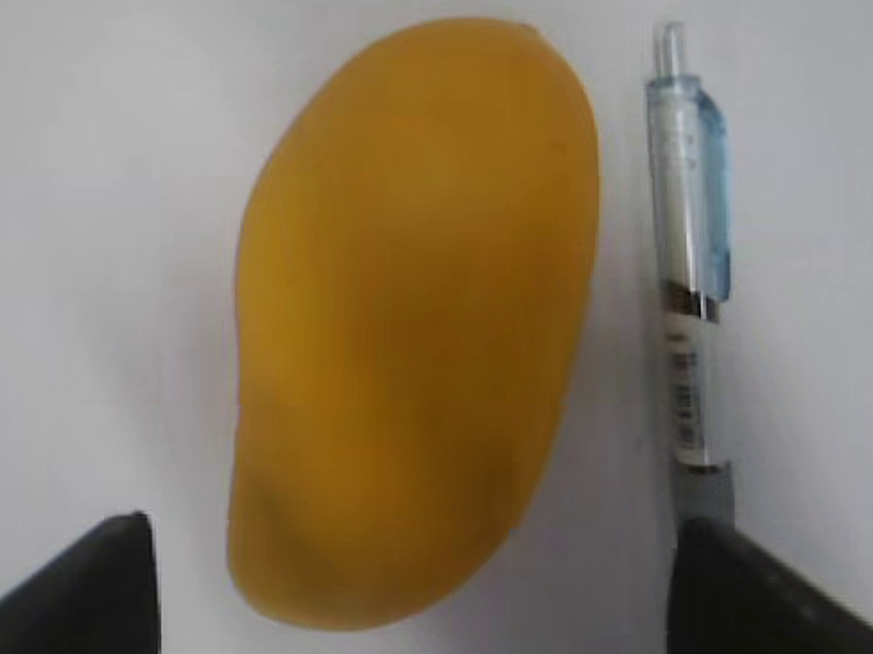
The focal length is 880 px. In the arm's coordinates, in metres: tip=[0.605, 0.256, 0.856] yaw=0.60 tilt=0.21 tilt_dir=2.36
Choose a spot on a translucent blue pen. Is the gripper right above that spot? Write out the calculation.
Translucent blue pen: at (687, 124)
Where the gripper would land: (415, 516)
Gap right in the picture ≈ 0.055 m
Gap up in the picture ≈ 0.069 m
Picture right, in the arm's axes = (cos(yaw), sin(yaw)) = (cos(0.60), sin(0.60)) = (0.825, 0.565)
Picture up, in the arm's axes = (-sin(yaw), cos(yaw)) = (-0.565, 0.825)
Move = gap right × picture right + gap up × picture up = 0.055 × (0.825, 0.565) + 0.069 × (-0.565, 0.825) = (0.006, 0.088) m
Target = tip + move = (0.605, 0.256) + (0.006, 0.088) = (0.611, 0.344) m
Distance to move = √(0.006² + 0.088²) = 0.088 m
Lined up (within 0.02 m)? 0.088 ≥ 0.02, so no
